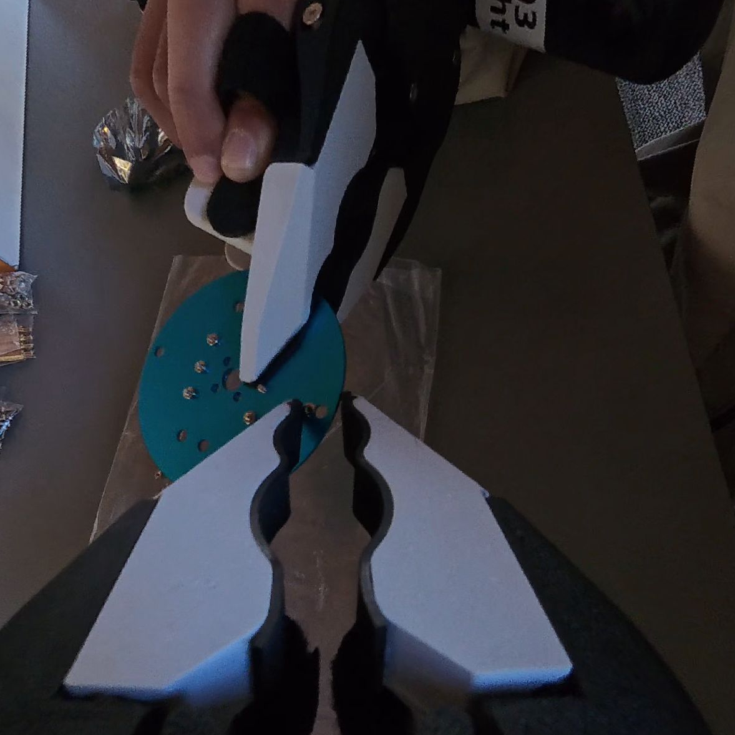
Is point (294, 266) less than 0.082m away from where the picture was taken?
No.
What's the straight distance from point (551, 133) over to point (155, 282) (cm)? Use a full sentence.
A straight line from point (551, 133) to point (155, 282) would be 24.2cm long.
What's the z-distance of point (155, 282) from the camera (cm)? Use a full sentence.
The z-distance from the camera to point (155, 282) is 32.3cm.
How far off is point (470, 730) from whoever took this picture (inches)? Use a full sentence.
The camera is separated from point (470, 730) by 2.1in.
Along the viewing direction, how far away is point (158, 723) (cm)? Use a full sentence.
Looking through the camera, point (158, 723) is about 5.2cm away.
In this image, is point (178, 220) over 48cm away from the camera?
No.
